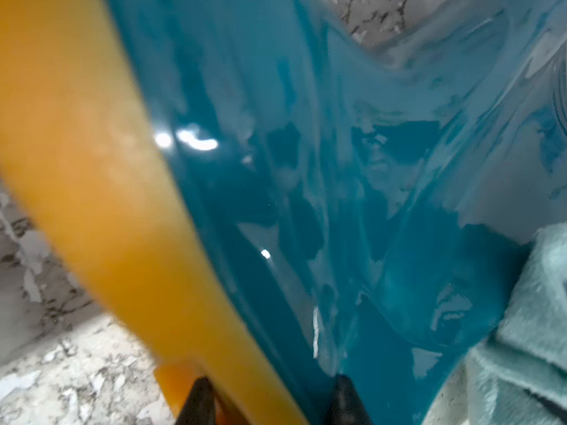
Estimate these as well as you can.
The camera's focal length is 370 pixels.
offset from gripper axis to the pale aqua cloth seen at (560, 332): Right 11.9 cm; down 2.9 cm.
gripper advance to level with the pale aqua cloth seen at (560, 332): 4.4 cm.
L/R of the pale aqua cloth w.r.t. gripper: Right.
